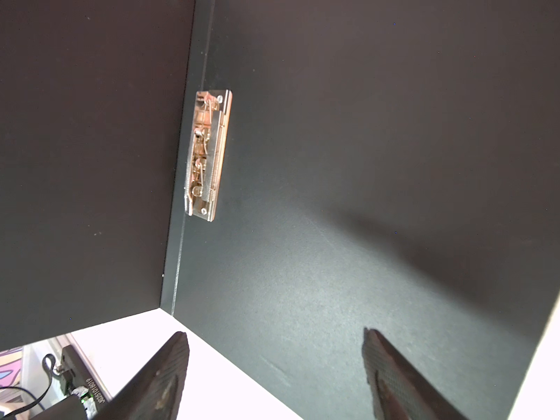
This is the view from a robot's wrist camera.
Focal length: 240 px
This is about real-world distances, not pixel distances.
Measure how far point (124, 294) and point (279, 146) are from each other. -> 7.2 inches.
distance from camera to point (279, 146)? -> 6.3 inches.
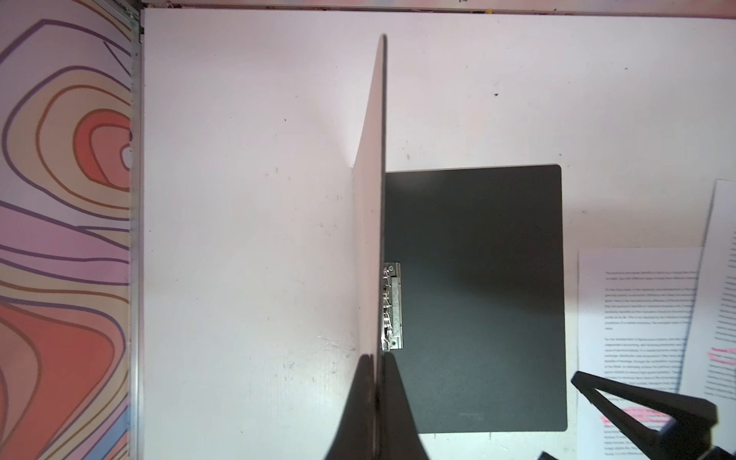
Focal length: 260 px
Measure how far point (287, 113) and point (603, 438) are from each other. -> 21.2 inches.
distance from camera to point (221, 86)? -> 12.6 inches.
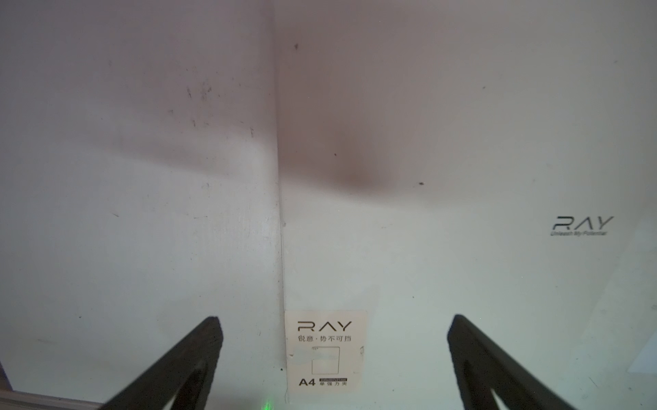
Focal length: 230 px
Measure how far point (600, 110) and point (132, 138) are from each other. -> 10.6 inches.
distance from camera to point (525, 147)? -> 5.2 inches.
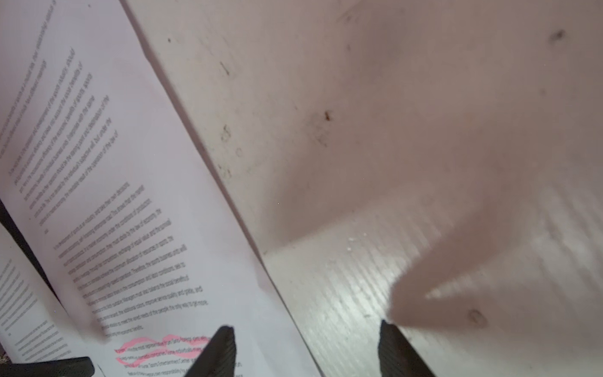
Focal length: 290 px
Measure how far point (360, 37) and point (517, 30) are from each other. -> 1.4 inches.
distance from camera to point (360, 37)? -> 3.0 inches.
